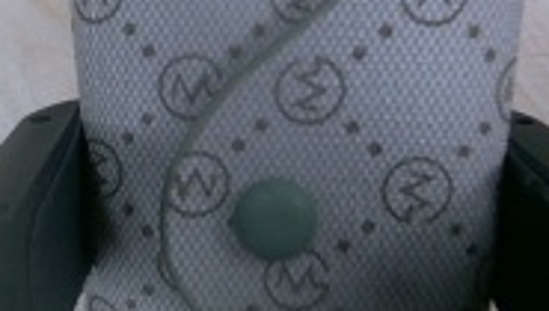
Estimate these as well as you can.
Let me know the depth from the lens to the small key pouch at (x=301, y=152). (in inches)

3.1 in.

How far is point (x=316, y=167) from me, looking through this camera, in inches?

I'd estimate 3.1 in.

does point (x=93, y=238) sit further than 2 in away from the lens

Yes

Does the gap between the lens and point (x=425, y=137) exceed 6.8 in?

No

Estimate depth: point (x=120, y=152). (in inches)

I'd say 3.2 in.

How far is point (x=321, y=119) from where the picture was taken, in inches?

It's 3.0 in away.

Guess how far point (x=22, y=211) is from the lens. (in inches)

The depth is 2.7 in.

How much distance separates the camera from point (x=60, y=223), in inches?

3.0 in.

